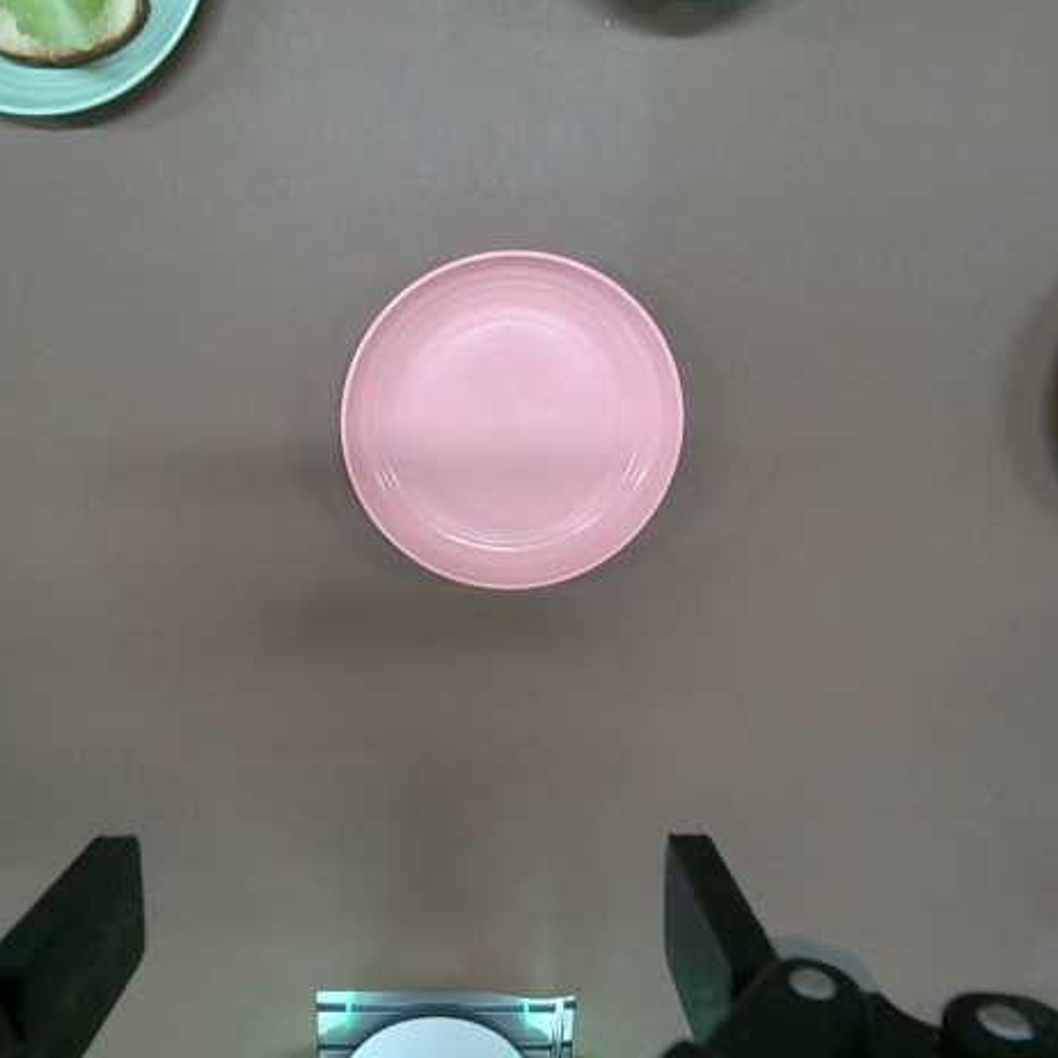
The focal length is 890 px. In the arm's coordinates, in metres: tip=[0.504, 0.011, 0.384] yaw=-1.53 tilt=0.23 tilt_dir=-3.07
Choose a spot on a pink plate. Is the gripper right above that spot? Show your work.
Pink plate: at (514, 411)
Spot straight below the gripper: (439, 418)
Error right in the image ≈ 0.045 m
Error up in the image ≈ 0.003 m
Image right, in the arm's axes = (cos(yaw), sin(yaw)) = (cos(-1.53), sin(-1.53)) = (0.041, -0.999)
Image up, in the arm's axes = (-sin(yaw), cos(yaw)) = (0.999, 0.041)
Move = error right × image right + error up × image up = 0.045 × (0.041, -0.999) + 0.003 × (0.999, 0.041) = (0.005, -0.045) m
New position = tip + move = (0.504, 0.011) + (0.005, -0.045) = (0.509, -0.034) m
Distance to move = √(0.005² + (-0.045)²) = 0.045 m
Lined up (within 0.02 m)? 0.045 ≥ 0.02, so no
